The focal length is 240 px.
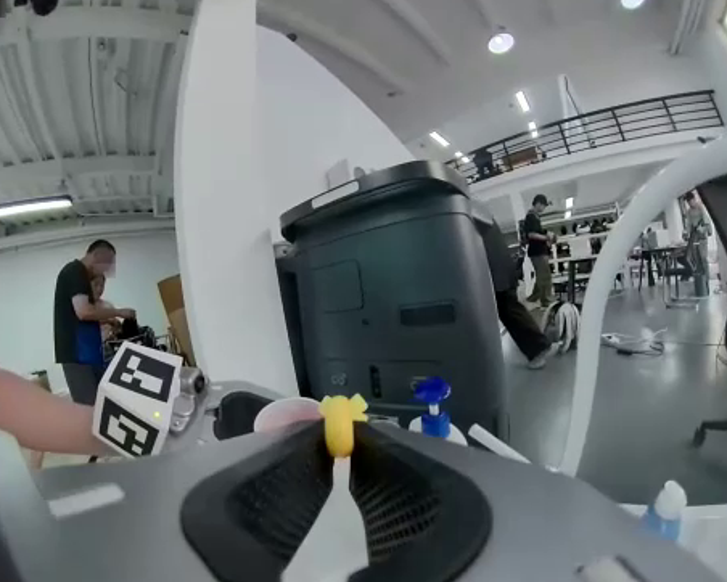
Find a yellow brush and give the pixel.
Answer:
(343, 423)

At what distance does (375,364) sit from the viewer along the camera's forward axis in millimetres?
577

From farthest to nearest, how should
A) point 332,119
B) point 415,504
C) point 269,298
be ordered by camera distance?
point 332,119, point 269,298, point 415,504

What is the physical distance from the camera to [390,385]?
0.562 meters

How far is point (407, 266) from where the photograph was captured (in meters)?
0.532

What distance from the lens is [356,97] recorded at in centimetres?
247.2

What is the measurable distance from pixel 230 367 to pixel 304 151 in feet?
6.038

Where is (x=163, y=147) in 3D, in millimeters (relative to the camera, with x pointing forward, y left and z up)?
(1623, 1802, 1354)

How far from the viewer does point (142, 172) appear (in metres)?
1.874

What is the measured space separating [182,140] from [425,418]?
31.25 inches

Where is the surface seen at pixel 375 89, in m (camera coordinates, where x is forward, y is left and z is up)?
(4.355, -0.323, 4.303)

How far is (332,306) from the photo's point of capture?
0.626 meters

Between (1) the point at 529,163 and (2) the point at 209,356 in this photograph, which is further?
(1) the point at 529,163

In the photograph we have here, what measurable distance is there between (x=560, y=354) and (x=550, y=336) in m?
0.172

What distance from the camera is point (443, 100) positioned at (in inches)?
171.63

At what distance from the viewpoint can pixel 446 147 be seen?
16.539 ft

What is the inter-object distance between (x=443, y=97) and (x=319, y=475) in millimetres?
6196

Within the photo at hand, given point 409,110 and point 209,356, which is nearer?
point 209,356
